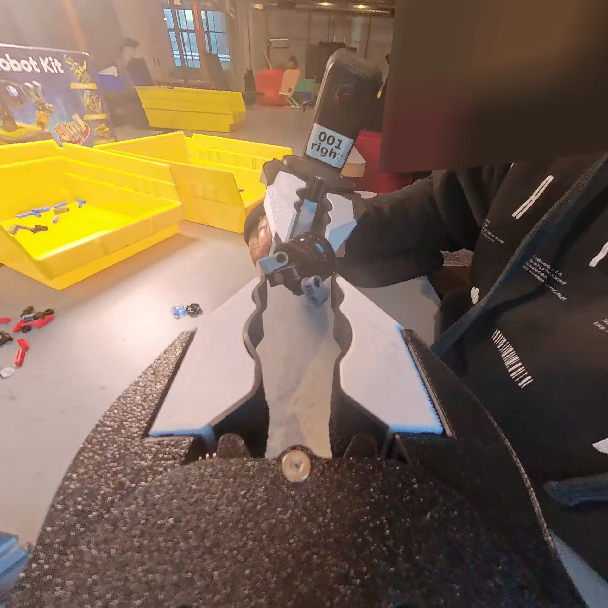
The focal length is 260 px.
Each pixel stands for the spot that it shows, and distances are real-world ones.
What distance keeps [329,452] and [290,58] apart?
540.4 centimetres

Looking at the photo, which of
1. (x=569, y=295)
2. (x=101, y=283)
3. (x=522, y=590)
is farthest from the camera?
(x=101, y=283)

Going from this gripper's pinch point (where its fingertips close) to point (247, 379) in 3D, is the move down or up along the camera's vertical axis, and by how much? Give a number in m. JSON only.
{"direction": "down", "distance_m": 0.037}

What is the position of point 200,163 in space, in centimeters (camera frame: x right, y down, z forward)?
(-24.4, -33.1, 60.2)

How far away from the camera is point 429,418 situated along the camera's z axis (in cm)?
6.5

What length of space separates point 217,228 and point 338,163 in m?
0.28

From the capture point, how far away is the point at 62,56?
44.4 cm

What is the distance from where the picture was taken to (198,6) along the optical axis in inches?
151.52

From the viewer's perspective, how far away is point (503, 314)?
200 mm

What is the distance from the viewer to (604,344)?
0.14 m

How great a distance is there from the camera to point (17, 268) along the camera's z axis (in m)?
0.32

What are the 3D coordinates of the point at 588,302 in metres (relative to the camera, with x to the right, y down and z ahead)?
(0.170, -0.001, 0.152)

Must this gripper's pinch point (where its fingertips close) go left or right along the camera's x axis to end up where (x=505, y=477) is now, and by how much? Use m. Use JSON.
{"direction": "right", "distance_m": 0.043}

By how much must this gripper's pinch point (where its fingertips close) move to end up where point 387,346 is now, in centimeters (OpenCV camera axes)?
(2.9, 2.9, -6.5)

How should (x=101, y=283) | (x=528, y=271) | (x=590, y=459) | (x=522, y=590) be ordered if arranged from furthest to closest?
1. (x=101, y=283)
2. (x=528, y=271)
3. (x=590, y=459)
4. (x=522, y=590)

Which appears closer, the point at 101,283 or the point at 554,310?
the point at 554,310

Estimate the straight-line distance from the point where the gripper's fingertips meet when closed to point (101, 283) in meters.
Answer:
0.31

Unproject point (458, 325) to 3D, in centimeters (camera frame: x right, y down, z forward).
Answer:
(13.4, 1.8, 22.2)

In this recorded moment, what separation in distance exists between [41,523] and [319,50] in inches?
227.79

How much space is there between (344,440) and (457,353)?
0.444 ft

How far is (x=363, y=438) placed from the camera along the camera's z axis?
6.0cm

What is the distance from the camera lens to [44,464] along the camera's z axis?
17.5 centimetres

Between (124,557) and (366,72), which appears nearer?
(124,557)

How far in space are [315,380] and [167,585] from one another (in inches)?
7.95

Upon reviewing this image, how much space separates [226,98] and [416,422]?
3.404 ft

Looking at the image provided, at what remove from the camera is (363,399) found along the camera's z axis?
0.230ft

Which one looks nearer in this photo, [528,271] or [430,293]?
[528,271]
